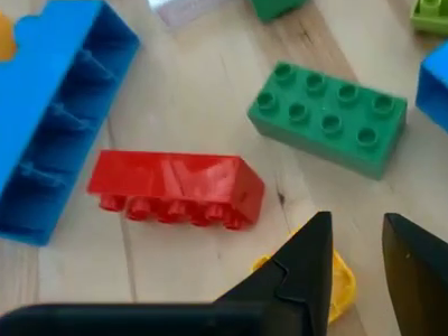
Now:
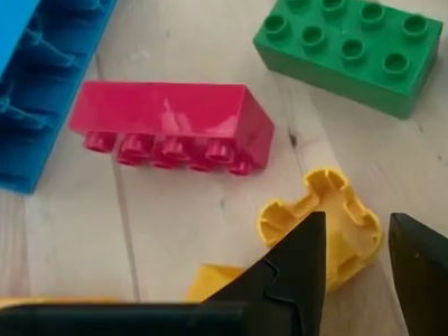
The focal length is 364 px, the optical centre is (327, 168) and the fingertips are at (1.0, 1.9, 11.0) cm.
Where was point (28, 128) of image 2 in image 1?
[45, 186]
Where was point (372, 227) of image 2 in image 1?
[347, 280]
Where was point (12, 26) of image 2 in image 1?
[37, 99]
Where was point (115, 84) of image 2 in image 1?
[126, 153]
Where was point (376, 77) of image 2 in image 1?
[351, 148]
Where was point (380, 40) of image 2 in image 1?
[354, 117]
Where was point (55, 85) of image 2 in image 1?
[69, 147]
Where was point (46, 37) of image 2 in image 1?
[66, 107]
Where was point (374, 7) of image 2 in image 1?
[349, 88]
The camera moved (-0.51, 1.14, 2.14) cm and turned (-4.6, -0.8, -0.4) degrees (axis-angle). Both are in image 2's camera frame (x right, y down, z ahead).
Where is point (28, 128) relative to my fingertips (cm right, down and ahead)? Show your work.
In image 1: (45, 186)
Lens distortion: small
Without the rotation = (45, 186) rotated by (4.6, 0.8, 0.4) degrees = (53, 155)
Shift in y = 155 - 128 = 27 px
Pixels from centre = 155 - 168 = -13 px
Depth = (focal length · move down - pixels from centre · move ahead) / shift = (364 · 1.14 - (-13) · 2.14) / 27 = (414.96 - (-27.82)) / 27 = 442.78 / 27 = 16.4 cm
Right of the camera ≈ -13.7 cm
Down from the camera ≈ -1.8 cm
Offset = (right, down, depth) - fingertips = (-13.7, -1.8, 16.4) - (1.0, 1.9, 11.0) = (-14.7, -3.7, 5.4) cm
Is that point where the fingertips would close? no
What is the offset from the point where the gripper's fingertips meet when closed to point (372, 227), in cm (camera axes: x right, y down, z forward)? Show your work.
In image 1: (347, 280)
Lens distortion: small
Without the rotation = (347, 280) rotated by (4.6, 0.8, 0.4) degrees = (351, 249)
Shift in y = 249 - 227 = 22 px
Pixels from centre = 249 - 168 = 81 px
Depth = (focal length · move down - pixels from centre · move ahead) / shift = (364 · 1.14 - 81 · 2.14) / 22 = (414.96 - 173.34) / 22 = 241.62 / 22 = 11.0 cm
Right of the camera = (x - centre x) · depth / focal length = (372 - 327) · 11.0 / 364 = 1.4 cm
Down from the camera = (y - centre y) · depth / focal length = (227 - 168) · 11.0 / 364 = 1.8 cm
Offset = (right, down, depth) - fingertips = (1.4, 1.8, 11.0) - (1.0, 1.9, 11.0) = (0.4, -0.1, 0.0) cm
Is that point where the fingertips would close? yes
